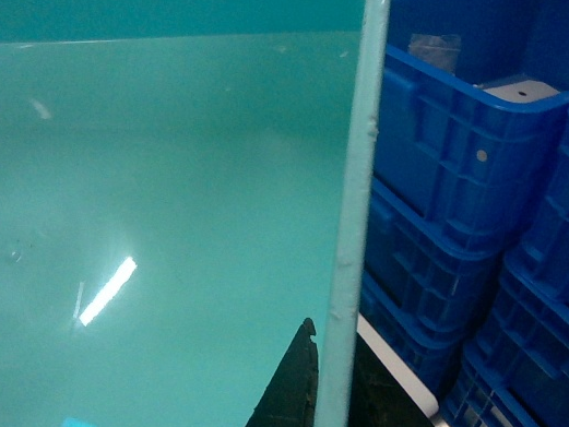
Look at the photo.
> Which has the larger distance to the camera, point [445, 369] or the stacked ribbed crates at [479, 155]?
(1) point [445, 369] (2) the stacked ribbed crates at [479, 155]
1
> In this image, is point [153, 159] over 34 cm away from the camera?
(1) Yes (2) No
2
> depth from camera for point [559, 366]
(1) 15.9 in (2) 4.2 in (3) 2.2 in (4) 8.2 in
1
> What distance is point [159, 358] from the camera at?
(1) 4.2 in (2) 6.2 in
2
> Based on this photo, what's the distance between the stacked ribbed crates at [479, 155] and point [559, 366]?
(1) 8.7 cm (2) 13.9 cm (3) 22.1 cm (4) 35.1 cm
3
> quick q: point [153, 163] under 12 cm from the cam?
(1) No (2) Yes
1
